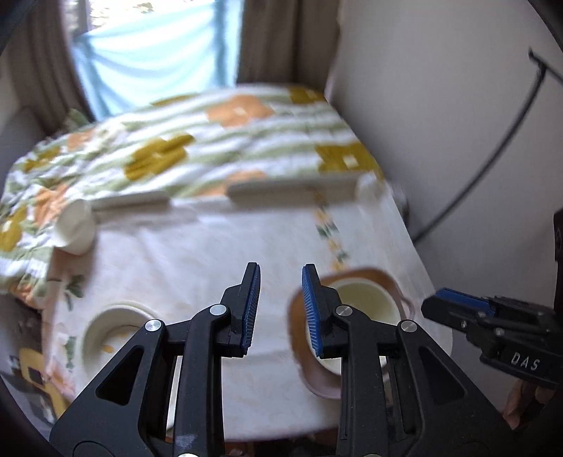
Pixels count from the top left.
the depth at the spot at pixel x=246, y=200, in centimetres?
Roughly 37.3 cm.
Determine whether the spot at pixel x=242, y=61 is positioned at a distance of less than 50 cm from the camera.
No.
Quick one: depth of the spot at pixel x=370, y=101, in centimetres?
84.0 cm from the camera.
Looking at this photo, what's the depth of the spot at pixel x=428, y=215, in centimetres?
65.8 cm.
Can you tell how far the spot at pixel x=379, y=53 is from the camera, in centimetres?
Depth: 66.3 cm.
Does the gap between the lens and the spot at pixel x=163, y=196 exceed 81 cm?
No.
